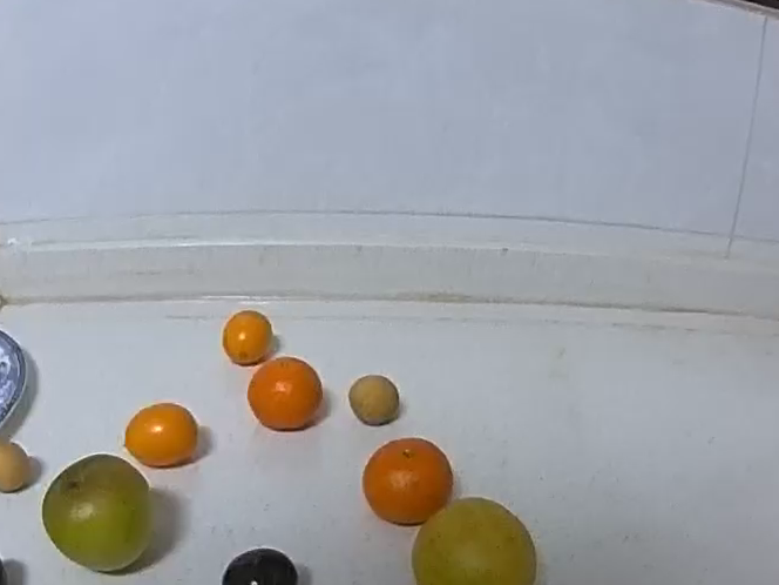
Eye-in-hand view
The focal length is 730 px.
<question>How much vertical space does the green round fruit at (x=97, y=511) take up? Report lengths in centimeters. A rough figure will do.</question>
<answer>I'd say 4 cm.</answer>
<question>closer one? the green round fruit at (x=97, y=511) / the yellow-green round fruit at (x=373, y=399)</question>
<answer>The green round fruit is in front.</answer>
